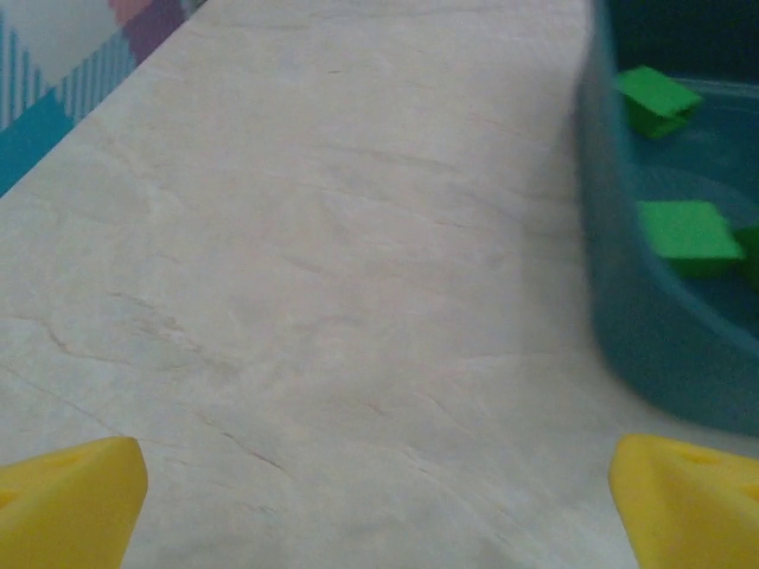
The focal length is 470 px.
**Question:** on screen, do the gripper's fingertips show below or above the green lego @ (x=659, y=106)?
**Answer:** Below.

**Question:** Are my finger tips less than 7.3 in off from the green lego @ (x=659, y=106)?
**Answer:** No.

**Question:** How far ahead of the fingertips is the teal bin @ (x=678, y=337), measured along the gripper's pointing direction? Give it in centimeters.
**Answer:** 4.5

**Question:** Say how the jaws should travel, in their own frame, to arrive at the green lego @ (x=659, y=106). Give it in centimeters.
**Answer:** 15.4 right, then 5.1 up, then 19.6 forward

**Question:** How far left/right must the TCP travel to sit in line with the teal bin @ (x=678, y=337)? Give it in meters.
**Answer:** 0.087 right

